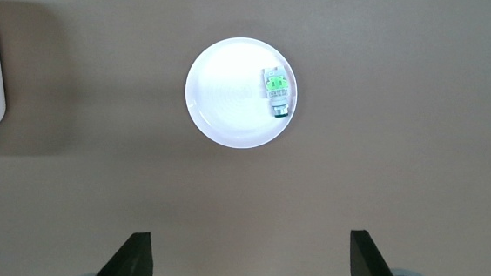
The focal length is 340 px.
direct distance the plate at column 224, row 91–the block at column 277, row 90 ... 9.3 cm
